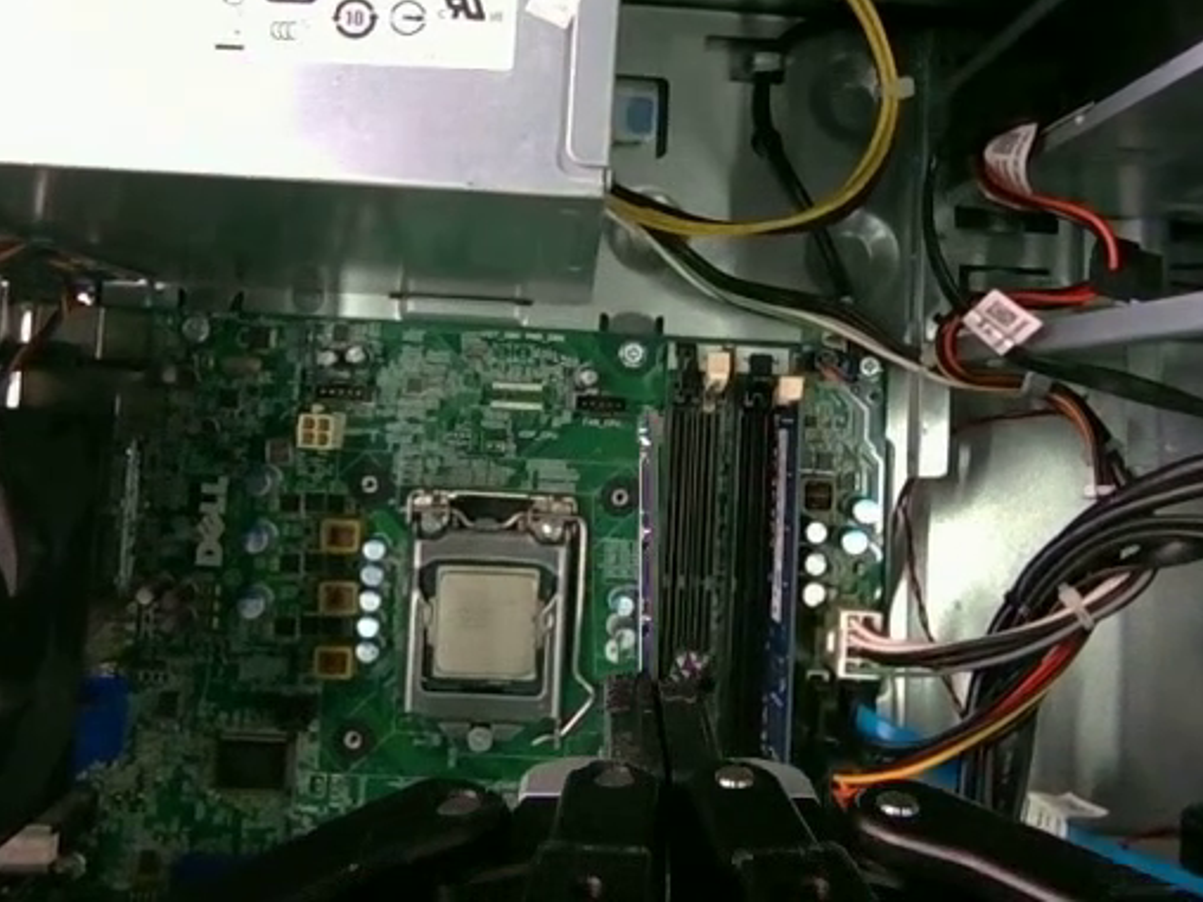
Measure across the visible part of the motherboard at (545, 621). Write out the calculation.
True size ≈ 20.7 cm
Edge pixels: (122, 603), (820, 634)
Apparent size = sqrt((820 - 122)^2 + (634 - 603)^2) = 699 px
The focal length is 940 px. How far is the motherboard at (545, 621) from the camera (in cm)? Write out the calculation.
Distance from the camera = focal length * true size / apparent size = 940 * 20.7 / 699 = 27.8 cm
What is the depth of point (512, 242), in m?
0.192
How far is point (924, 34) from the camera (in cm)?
30.1
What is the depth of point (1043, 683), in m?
0.229
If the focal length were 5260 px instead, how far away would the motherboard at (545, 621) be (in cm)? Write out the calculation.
Distance from the camera = focal length * true size / apparent size = 5260 * 20.7 / 699 = 155.8 cm
